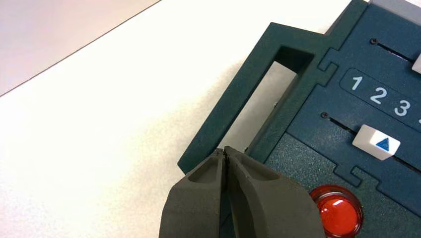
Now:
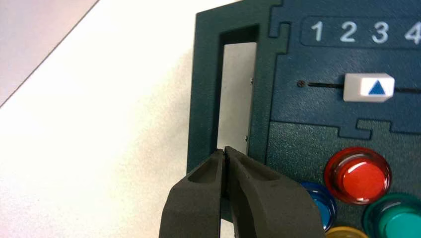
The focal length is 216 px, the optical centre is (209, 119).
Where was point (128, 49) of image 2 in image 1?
[146, 68]
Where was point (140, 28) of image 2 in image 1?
[160, 53]
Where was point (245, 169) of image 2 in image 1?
on the gripper
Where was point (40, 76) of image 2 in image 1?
[61, 75]
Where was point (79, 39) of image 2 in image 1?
[106, 52]
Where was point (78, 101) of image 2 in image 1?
[88, 103]
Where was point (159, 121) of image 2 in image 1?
[156, 134]
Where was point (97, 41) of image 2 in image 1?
[121, 57]
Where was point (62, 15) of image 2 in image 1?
[98, 31]
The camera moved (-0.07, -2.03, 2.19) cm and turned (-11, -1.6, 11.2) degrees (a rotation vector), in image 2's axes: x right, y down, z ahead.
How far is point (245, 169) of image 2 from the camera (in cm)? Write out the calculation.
In image 1: it moves with the camera, so can't triangulate
Estimated depth ≈ 10.1 cm
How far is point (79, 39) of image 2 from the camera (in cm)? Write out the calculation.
In image 1: (106, 52)
Lens distortion: small
Without the rotation = (106, 52) rotated by (11, 1.6, -11.2) degrees = (90, 28)
Shift in x = 90 − 79 = 11 px
Pixels from centre = 90 − 209 = -119 px
Depth = (focal length × move right − pixels from centre × move ahead) / shift = (216 × (-0.07) − (-119) × 2.19) / 11 = (-15.12 − (-260.61)) / 11 = 245.49 / 11 = 22.3 cm
